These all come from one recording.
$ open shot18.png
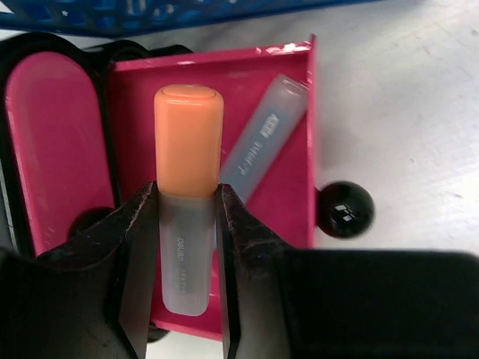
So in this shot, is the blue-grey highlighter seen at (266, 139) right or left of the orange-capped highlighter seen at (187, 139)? right
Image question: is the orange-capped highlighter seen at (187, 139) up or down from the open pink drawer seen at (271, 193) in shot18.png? up
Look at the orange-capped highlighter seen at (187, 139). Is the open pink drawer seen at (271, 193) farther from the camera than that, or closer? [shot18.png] farther
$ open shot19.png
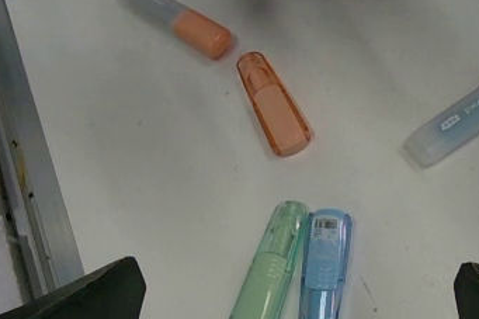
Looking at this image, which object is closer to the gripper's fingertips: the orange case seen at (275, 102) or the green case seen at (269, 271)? the green case
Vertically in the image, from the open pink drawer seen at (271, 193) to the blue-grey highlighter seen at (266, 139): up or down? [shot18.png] up
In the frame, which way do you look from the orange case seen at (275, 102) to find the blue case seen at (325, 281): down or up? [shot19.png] down
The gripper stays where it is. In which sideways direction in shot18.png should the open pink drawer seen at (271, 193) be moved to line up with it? left
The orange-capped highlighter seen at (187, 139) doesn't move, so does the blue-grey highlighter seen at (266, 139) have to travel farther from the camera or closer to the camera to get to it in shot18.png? closer
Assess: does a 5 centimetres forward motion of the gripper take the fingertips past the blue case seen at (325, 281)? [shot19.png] no
